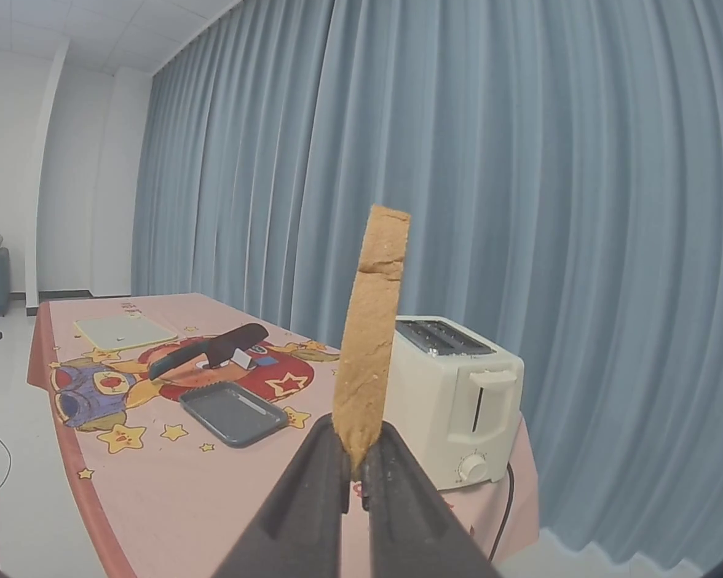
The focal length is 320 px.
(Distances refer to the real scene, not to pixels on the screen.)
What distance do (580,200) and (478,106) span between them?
0.472 meters

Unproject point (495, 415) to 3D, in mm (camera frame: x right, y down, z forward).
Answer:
(149, 144, 332)

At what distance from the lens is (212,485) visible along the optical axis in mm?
308

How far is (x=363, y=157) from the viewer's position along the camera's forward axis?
131.7 cm

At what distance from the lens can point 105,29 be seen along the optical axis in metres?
1.929

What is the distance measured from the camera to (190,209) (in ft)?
7.453

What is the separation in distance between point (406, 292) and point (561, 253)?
56.0 centimetres

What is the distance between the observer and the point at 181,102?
8.040 feet

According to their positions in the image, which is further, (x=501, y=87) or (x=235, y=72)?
(x=235, y=72)

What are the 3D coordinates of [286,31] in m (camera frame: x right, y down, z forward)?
(-0.466, -1.574, 1.551)

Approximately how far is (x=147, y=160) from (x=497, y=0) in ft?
12.071

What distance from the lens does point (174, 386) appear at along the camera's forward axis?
1.631 ft

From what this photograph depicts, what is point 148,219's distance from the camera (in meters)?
2.920

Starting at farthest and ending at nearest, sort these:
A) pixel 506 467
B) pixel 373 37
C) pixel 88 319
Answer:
1. pixel 373 37
2. pixel 88 319
3. pixel 506 467

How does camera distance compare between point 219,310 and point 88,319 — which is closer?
point 88,319

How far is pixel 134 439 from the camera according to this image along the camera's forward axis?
345mm

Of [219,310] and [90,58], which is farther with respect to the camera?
[90,58]

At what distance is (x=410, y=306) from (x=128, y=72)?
438.9 cm

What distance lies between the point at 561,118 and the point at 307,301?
50.25 inches

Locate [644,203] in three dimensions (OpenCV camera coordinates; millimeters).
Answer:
(827, -229, 718)

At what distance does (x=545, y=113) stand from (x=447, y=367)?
0.954 meters

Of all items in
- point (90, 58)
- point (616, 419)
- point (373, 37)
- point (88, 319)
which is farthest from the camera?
point (90, 58)

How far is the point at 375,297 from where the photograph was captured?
0.087 metres
